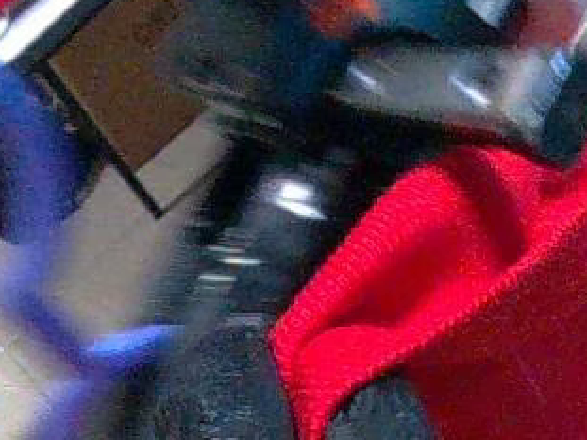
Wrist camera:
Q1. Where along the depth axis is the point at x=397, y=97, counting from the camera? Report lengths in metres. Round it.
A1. 0.12

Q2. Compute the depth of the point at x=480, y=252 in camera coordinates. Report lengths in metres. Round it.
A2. 0.11

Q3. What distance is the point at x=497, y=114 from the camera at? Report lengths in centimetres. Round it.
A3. 10

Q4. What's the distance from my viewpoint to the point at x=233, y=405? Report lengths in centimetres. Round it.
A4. 7

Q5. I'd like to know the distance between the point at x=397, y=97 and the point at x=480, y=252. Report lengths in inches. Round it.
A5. 1

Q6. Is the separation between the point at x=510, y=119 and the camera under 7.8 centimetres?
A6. no

